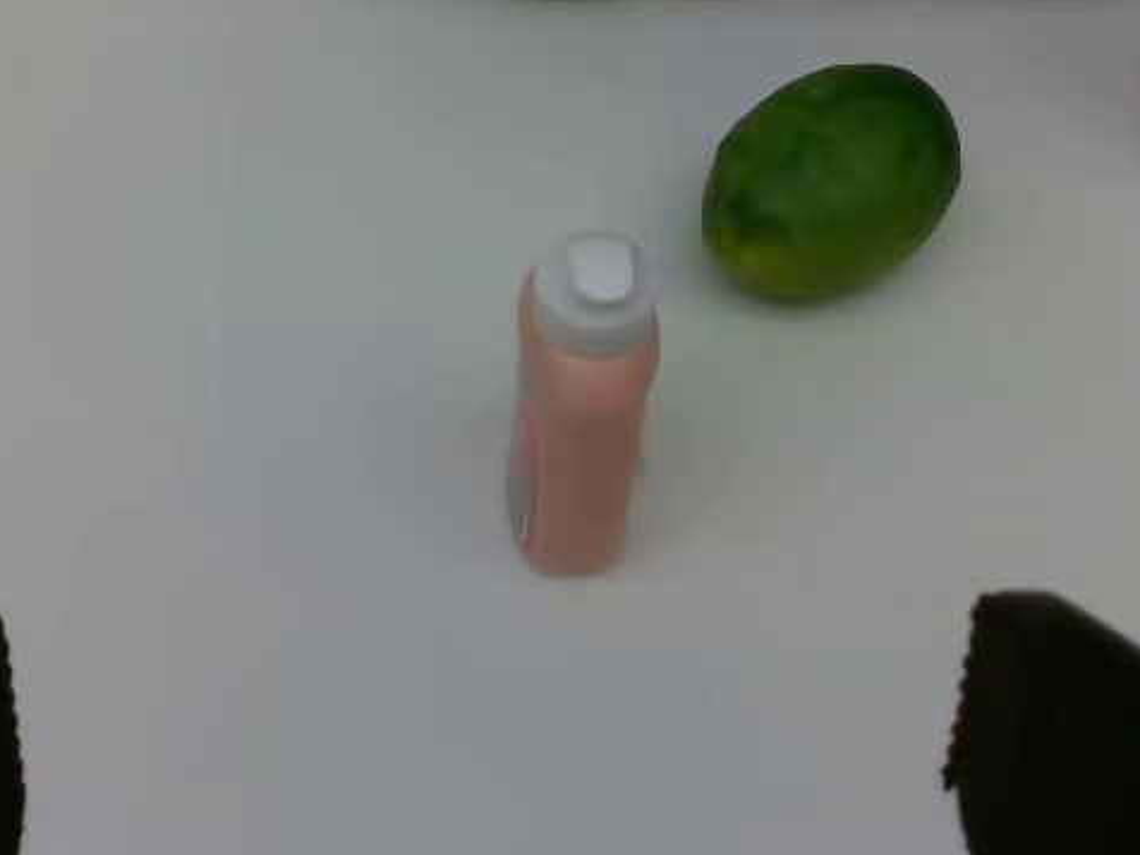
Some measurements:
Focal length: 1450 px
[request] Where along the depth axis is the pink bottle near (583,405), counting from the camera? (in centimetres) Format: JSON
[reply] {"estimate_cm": 33.0}
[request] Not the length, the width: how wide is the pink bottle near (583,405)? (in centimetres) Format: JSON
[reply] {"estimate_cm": 3.2}
